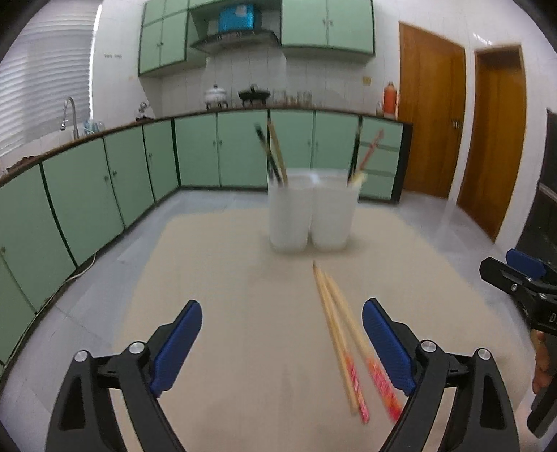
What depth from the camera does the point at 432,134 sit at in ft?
5.98

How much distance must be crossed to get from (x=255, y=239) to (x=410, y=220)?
5.374 feet

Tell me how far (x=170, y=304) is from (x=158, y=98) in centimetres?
273.1

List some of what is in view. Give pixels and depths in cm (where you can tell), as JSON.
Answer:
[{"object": "beige table", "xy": [228, 283], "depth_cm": 30.5}, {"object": "red stick", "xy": [372, 147]}, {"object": "white two-compartment holder", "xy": [311, 214], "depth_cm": 35.4}]

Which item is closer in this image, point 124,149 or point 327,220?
point 327,220

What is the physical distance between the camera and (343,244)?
0.39 m

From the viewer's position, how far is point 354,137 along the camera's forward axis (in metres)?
1.59

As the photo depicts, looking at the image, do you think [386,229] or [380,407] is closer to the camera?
[380,407]

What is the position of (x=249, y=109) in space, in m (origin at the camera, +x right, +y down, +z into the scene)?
(-0.233, -0.954, 1.619)

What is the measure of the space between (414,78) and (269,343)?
256.5 centimetres

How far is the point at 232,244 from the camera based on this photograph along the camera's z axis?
39.0 centimetres

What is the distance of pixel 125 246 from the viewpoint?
3.985 ft

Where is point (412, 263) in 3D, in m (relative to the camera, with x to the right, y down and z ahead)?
(0.243, 0.065, 0.346)

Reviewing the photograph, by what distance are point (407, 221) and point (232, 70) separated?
2.23 m

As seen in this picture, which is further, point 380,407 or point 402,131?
point 402,131

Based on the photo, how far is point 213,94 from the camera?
175.5 cm

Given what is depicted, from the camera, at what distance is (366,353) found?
0.20m

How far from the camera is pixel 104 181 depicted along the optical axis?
42.38 inches
